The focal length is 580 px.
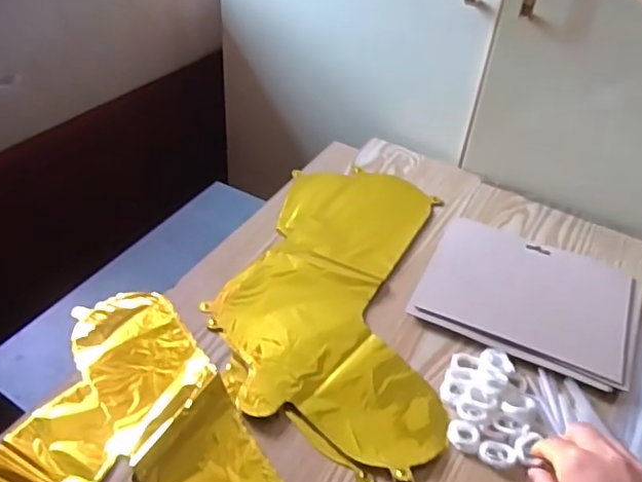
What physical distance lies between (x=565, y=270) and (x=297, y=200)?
324 mm

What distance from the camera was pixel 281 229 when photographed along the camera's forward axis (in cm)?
72.4

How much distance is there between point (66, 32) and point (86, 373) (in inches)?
25.86

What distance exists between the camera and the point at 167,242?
2.451 feet

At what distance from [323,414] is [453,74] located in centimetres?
67.7

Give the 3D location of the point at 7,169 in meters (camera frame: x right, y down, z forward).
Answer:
(-0.539, -0.124, 0.943)

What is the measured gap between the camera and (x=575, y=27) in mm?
706

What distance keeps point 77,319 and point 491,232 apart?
1.641 feet

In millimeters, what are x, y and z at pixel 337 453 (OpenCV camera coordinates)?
(12, 181, 504)

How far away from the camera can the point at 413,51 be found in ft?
3.287

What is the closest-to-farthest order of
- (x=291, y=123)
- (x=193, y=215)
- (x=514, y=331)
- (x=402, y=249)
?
(x=514, y=331) < (x=402, y=249) < (x=193, y=215) < (x=291, y=123)

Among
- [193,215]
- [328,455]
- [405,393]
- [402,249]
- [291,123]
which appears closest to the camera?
[328,455]

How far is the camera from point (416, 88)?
1021mm

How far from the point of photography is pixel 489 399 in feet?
1.778

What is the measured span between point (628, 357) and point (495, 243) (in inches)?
7.10

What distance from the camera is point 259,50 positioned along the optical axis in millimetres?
1025

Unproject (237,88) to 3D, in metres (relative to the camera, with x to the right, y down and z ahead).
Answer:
(-0.156, -0.283, 1.061)

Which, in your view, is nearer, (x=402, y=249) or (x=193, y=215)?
(x=402, y=249)

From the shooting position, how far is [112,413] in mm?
512

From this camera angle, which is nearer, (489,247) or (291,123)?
(489,247)

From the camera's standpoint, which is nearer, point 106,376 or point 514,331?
point 106,376

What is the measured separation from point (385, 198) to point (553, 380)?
293 millimetres

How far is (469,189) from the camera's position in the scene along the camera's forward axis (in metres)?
0.812
